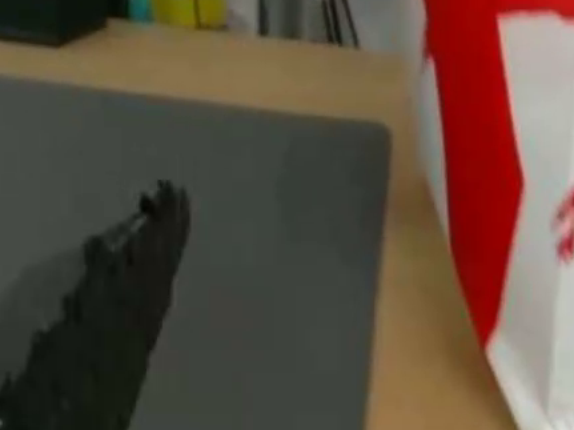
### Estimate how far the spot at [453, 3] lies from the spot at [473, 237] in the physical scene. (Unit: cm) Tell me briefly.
Around 7.0 cm.

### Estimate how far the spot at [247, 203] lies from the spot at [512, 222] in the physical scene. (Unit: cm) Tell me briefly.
Around 21.4 cm.

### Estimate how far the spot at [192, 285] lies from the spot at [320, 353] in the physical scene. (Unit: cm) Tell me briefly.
Around 8.1 cm.

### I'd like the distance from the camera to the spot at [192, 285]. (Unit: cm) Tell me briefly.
About 33.9 cm from the camera.

